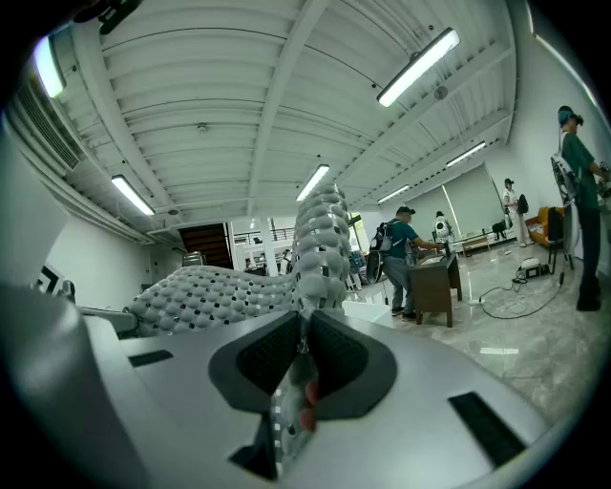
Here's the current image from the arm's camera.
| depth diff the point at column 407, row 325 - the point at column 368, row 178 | -1.9 meters |
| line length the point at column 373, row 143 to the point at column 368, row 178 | 1.4 meters |
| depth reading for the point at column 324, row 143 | 2.0 meters |
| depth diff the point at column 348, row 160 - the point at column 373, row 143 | 0.5 meters |
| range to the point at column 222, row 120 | 1.2 meters |
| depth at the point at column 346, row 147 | 2.2 meters |
